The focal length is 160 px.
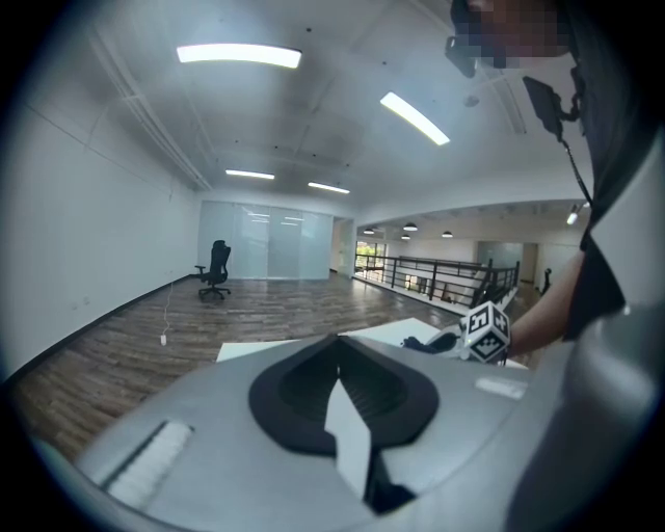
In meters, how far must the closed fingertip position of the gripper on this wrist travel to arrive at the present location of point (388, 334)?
0.626

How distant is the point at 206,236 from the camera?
146.29 inches

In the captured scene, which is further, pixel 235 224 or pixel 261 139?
pixel 235 224

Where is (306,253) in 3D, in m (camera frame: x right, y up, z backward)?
(-0.887, 0.264, -4.952)

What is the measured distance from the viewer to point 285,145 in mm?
3236

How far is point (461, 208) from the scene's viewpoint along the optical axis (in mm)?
2498

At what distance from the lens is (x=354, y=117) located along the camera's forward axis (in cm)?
231.1

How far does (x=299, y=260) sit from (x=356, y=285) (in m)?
1.946

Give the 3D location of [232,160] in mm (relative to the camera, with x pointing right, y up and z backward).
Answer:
(-2818, 2804, -3456)

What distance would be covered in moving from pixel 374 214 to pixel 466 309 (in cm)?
363.0

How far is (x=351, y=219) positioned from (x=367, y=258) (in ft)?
5.209

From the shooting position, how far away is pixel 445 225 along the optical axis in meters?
4.564

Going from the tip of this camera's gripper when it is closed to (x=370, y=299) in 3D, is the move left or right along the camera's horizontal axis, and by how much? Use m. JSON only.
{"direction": "right", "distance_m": 0.812}

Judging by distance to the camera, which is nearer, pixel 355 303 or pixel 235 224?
pixel 355 303

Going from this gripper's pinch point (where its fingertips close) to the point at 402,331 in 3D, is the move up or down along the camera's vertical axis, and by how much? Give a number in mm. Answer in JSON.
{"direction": "down", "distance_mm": 270}

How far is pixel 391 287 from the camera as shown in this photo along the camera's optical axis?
4340 millimetres

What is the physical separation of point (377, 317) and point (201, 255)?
189.31 inches

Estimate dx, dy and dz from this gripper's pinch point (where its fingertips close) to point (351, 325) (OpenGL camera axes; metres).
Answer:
(0.252, -0.880, -2.042)

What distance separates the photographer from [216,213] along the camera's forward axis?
378.9cm

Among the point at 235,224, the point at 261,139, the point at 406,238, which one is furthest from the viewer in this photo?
the point at 406,238

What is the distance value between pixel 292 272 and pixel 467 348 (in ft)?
15.873

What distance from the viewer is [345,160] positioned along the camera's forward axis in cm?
380.0

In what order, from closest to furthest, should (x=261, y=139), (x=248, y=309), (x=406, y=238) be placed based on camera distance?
(x=248, y=309) < (x=261, y=139) < (x=406, y=238)

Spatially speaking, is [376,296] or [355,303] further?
[376,296]

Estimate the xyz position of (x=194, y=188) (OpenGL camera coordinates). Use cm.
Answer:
(-390.3, 204.7, -330.4)

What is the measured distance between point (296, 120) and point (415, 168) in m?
3.142

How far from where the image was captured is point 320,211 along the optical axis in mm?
5053
